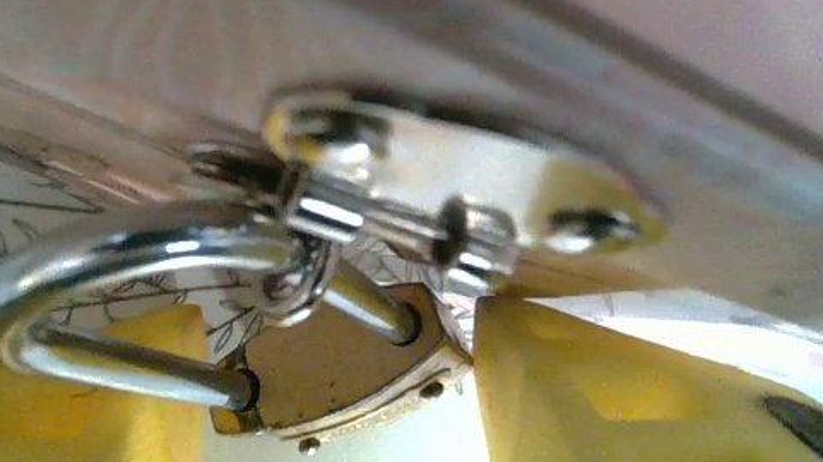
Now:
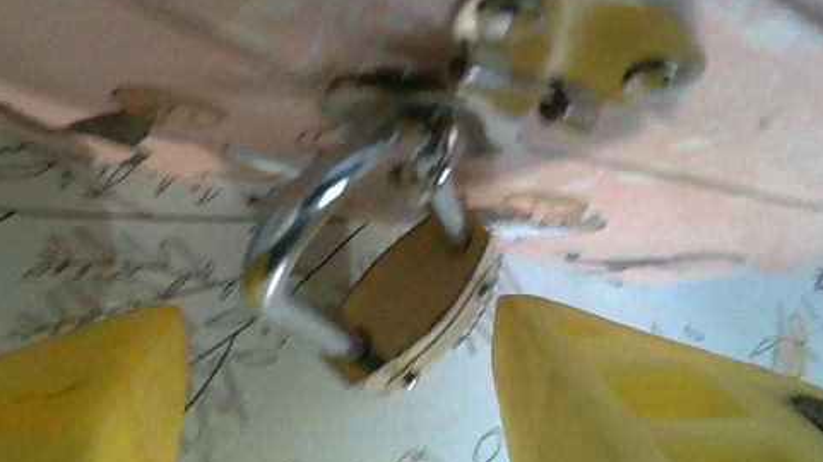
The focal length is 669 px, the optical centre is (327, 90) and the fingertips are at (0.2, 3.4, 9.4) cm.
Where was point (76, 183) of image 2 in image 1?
[17, 173]
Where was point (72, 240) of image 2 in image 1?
[10, 229]
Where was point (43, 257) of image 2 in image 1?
out of view
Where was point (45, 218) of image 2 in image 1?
out of view
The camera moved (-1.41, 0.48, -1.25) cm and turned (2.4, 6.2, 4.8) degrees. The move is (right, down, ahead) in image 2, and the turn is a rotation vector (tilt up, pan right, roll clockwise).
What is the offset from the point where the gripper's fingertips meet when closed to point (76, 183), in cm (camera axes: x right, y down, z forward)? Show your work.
In image 1: (17, 173)
Lens distortion: small
Without the rotation = (17, 173) rotated by (-2.4, -6.2, -4.8) degrees = (-69, 238)
Disparity in x = -69 - 76 = -145 px
Pixels from centre = -69 - 327 = -396 px
Depth = (focal length × move right - pixels from centre × move ahead) / disparity = (669 × (-1.41) - (-396) × (-1.25)) / (-145) = (-943.29 - 495) / (-145) = -1438.29 / (-145) = 9.9 cm
Right of the camera = (x - centre x) × depth / focal length = (76 - 327) × 9.9 / 669 = -3.7 cm
Down from the camera = (y - centre y) × depth / focal length = (183 - 90) × 9.9 / 669 = 1.4 cm
Offset = (right, down, depth) - fingertips = (-3.7, 1.4, 9.9) - (0.2, 3.4, 9.4) = (-3.9, -2.0, 0.5) cm
Between the fingers? maybe
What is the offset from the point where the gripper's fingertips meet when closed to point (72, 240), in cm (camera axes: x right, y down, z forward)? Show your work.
In image 1: (10, 229)
Lens distortion: small
Without the rotation = (10, 229) rotated by (-2.4, -6.2, -4.8) degrees = (-73, 299)
Disparity in x = -73 - 72 = -145 px
Pixels from centre = -73 - 327 = -400 px
Depth = (focal length × move right - pixels from centre × move ahead) / disparity = (669 × (-1.41) - (-400) × (-1.25)) / (-145) = (-943.29 - 500) / (-145) = -1443.29 / (-145) = 10.0 cm
Right of the camera = (x - centre x) × depth / focal length = (72 - 327) × 10.0 / 669 = -3.8 cm
Down from the camera = (y - centre y) × depth / focal length = (240 - 90) × 10.0 / 669 = 2.2 cm
Offset = (right, down, depth) - fingertips = (-3.8, 2.2, 10.0) - (0.2, 3.4, 9.4) = (-4.0, -1.2, 0.6) cm
Between the fingers? maybe
